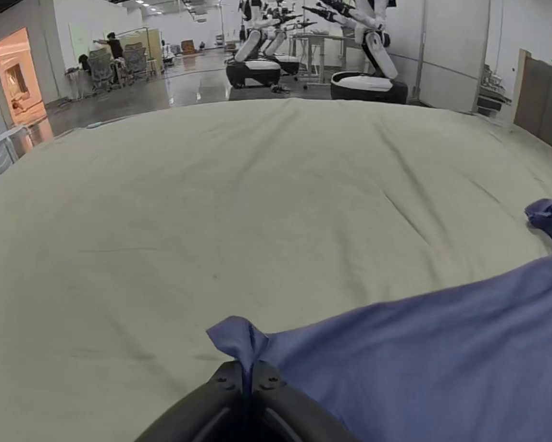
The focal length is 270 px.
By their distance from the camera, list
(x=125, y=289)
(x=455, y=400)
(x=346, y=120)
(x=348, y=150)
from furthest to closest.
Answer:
(x=346, y=120), (x=348, y=150), (x=125, y=289), (x=455, y=400)

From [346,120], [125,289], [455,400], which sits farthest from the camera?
[346,120]

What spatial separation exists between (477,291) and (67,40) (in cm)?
790.3

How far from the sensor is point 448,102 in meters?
2.553

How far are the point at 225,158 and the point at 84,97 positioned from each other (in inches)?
276.89

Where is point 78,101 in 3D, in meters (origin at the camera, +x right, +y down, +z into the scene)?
(-4.426, -2.892, 4.828)

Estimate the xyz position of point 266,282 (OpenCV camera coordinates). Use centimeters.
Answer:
(-0.7, 4.9, 21.5)

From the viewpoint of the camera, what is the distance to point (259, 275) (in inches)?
8.72

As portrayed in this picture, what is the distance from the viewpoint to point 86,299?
0.628 ft

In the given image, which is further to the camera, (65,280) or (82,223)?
(82,223)

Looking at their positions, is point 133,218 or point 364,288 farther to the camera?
point 133,218

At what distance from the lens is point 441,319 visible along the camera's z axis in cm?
17.3

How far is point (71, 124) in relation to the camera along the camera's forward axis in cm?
321.1

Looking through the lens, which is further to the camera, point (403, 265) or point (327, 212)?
point (327, 212)

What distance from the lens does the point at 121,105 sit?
146.20 inches

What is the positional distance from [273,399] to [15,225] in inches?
17.84

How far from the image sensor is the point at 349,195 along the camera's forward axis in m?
0.326

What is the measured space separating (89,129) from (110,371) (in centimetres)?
80.1

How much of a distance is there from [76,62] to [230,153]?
24.721 ft

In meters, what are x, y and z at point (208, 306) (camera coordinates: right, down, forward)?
(-0.051, 0.064, 0.194)

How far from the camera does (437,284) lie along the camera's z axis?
212 millimetres

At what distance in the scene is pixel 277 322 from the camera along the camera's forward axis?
18.5 cm

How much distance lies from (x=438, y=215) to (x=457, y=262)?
80mm
